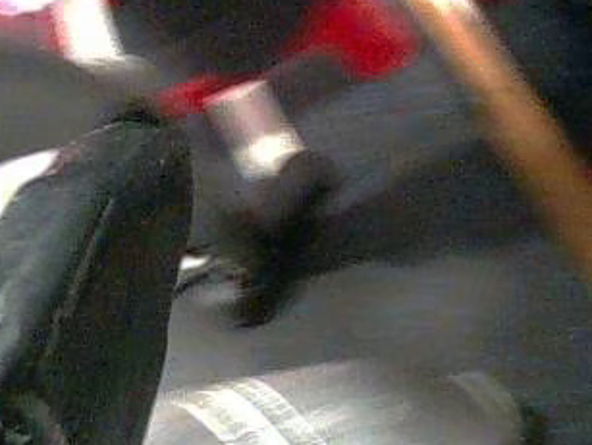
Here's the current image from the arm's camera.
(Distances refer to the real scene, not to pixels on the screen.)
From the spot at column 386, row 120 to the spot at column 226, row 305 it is 27.0 centimetres.
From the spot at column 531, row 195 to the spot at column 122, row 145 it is 78.9 centimetres.
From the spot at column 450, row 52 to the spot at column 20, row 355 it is 80.4 centimetres.
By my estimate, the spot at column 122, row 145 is 8.7 centimetres from the camera.
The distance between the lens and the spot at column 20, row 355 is 6.2 centimetres.
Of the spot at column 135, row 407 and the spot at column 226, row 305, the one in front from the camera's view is the spot at column 135, row 407.
